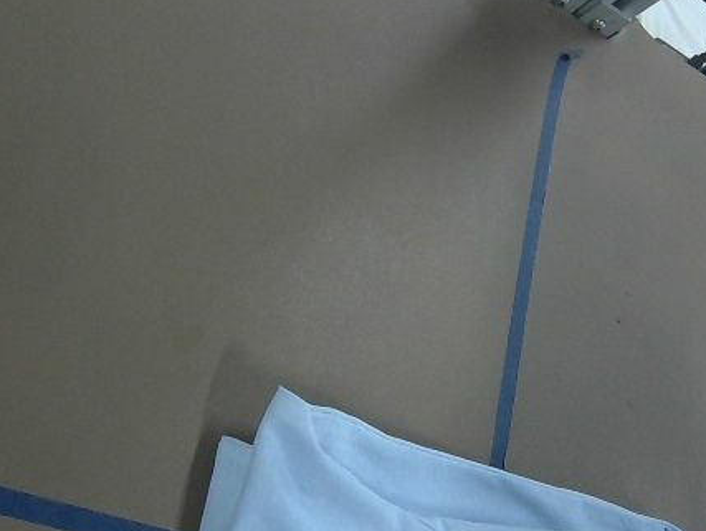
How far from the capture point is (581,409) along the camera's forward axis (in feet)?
1.437

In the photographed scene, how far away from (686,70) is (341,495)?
1.346 ft

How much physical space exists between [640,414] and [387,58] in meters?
0.255

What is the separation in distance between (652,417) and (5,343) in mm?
361

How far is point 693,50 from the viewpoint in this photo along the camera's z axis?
0.698 meters

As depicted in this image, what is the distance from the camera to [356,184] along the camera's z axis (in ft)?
1.326

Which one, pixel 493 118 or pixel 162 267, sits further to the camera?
pixel 493 118

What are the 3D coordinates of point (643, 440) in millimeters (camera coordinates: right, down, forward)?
(172, 104, 455)

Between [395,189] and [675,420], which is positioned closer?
[395,189]

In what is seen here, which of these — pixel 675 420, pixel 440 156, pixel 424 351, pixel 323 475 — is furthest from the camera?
pixel 675 420

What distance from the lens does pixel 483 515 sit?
14.98 inches

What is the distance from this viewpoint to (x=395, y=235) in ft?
1.338

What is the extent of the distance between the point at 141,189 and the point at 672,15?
545 mm

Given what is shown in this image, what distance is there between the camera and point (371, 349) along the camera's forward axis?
0.383 metres

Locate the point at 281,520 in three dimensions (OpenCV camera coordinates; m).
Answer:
(-0.031, 0.110, 0.326)

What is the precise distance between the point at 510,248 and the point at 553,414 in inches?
3.78

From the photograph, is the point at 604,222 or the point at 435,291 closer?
the point at 435,291

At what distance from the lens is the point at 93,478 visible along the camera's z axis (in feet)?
1.001

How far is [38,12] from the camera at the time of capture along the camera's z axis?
34.7 centimetres

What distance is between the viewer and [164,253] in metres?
0.345

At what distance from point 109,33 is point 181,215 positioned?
91 mm

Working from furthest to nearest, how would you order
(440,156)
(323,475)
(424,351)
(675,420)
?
(675,420) > (440,156) > (424,351) > (323,475)

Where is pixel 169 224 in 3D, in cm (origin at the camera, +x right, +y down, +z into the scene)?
(-8.4, -1.9, 35.0)
